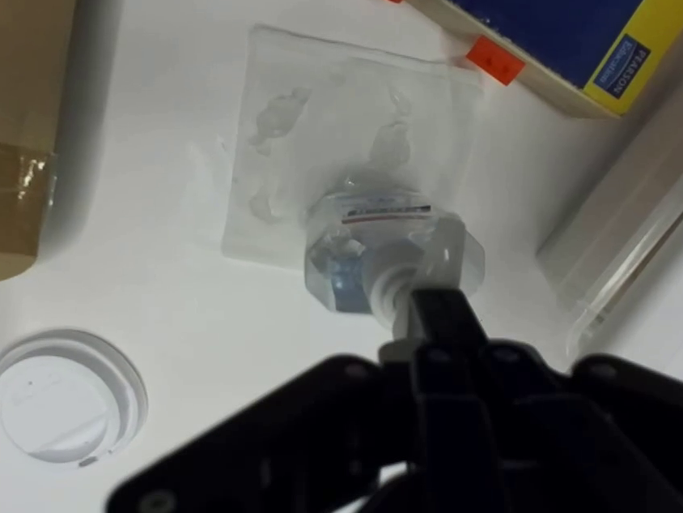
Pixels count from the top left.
Looking at this photo, what's the depth of the surface at (x=311, y=62)?
Answer: About 30.6 centimetres.
I need the actual distance from the surface at (x=311, y=62) to the surface at (x=150, y=349), not the on-screen one.
Answer: About 18.6 centimetres.
Where along the depth axis is the surface at (x=609, y=383), counting from the camera?
Answer: About 11.7 centimetres.
How far does the camera sit from the surface at (x=69, y=143)?
Answer: About 31.2 centimetres.
depth from camera for the surface at (x=150, y=349)
Answer: About 34.5 centimetres.
How far do you reckon the surface at (x=609, y=383) is from the surface at (x=142, y=254)?
Answer: About 27.0 centimetres.
